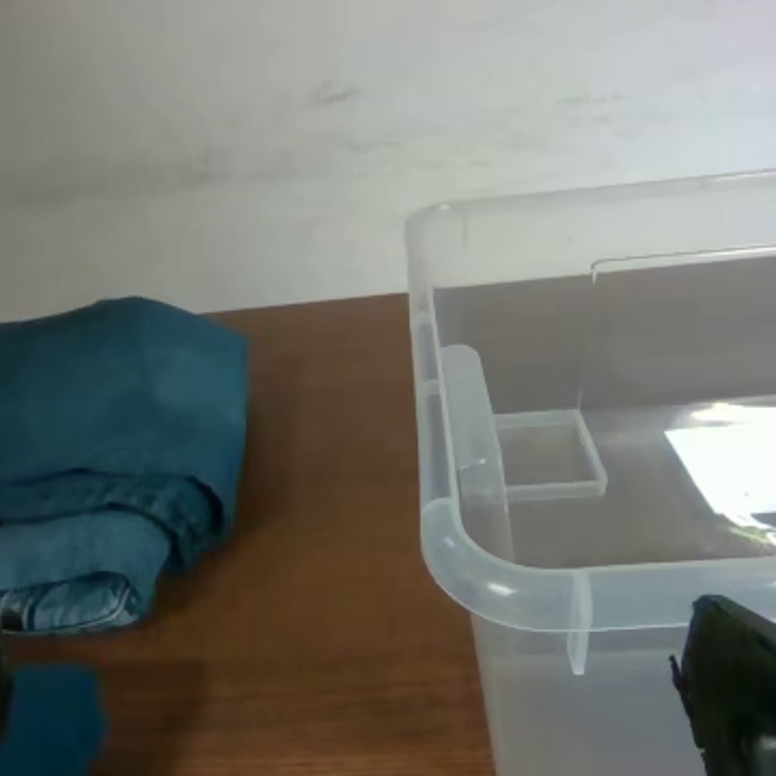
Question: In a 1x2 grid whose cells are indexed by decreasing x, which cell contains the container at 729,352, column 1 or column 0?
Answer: column 0

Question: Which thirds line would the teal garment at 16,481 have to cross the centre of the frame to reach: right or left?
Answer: right

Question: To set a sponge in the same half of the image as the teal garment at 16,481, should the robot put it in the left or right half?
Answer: left

